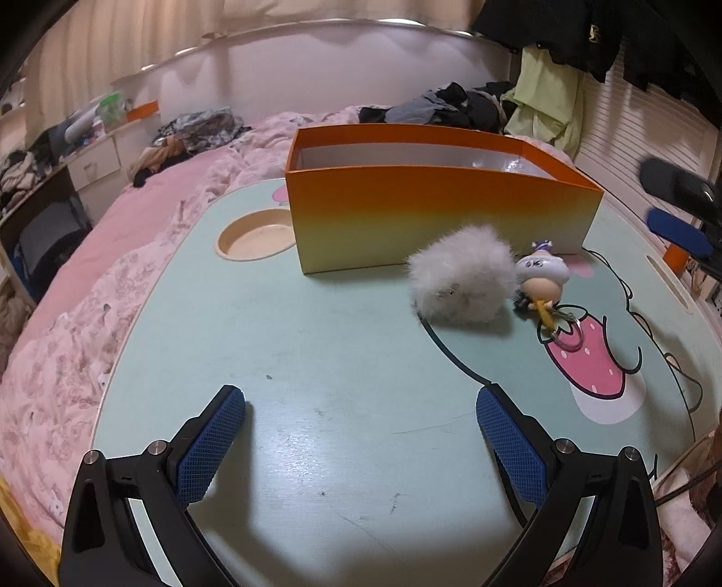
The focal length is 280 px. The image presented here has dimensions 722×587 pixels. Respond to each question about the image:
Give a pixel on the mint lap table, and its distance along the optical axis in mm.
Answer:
(316, 361), 125 mm

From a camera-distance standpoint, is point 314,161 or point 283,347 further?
point 314,161

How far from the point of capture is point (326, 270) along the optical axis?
0.168m

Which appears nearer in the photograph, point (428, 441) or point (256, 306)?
point (428, 441)

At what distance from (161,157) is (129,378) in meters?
1.249

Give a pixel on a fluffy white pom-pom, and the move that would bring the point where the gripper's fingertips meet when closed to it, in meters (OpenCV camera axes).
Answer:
(465,276), offset (0.047, -0.049, -0.014)

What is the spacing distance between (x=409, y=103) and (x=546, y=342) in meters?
1.106

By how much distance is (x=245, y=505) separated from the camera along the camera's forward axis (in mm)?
79

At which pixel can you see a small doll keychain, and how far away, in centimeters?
[544,276], 12.2 centimeters

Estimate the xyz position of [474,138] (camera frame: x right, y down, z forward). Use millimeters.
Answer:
(113, -166, 220)

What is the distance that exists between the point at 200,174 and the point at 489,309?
3.019ft

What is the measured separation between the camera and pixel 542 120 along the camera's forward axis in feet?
2.249

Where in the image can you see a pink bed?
(90, 294)

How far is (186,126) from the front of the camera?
84.8 cm

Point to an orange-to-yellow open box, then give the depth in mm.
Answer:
(433, 212), 144 mm

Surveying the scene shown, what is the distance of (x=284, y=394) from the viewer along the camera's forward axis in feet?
0.370

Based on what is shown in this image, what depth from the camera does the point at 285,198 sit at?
247 millimetres

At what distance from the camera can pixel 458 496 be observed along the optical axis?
81 millimetres

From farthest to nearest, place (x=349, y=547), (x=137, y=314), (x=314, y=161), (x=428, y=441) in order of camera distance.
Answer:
(x=314, y=161), (x=137, y=314), (x=428, y=441), (x=349, y=547)

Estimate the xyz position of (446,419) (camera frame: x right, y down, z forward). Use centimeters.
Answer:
(3.6, 4.6, 10.4)

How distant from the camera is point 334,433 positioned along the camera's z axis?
10.2cm

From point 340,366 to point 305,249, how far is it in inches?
2.76
